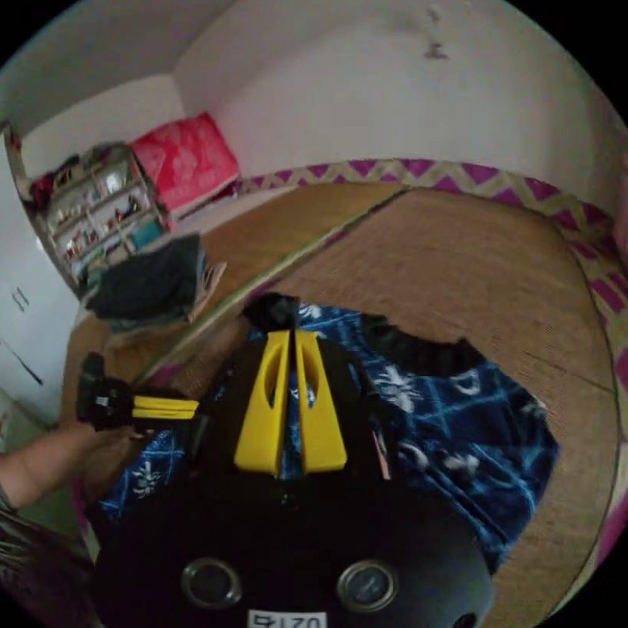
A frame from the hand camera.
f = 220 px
[request] What's the depth of pixel (219,160) in this frame?
[reply] That's 7.2 feet.
[request] What's the depth of pixel (451,257) in this frame?
[reply] That's 2.1 feet.
[request] What's the depth of pixel (436,246) in this frame?
[reply] That's 2.3 feet.
[request] What's the depth of pixel (187,226) in this frame?
[reply] That's 6.4 feet.
[request] What's the depth of pixel (154,220) in this frame?
[reply] That's 7.2 feet.
[request] What's the depth of pixel (140,188) in this frame?
[reply] That's 6.3 feet.
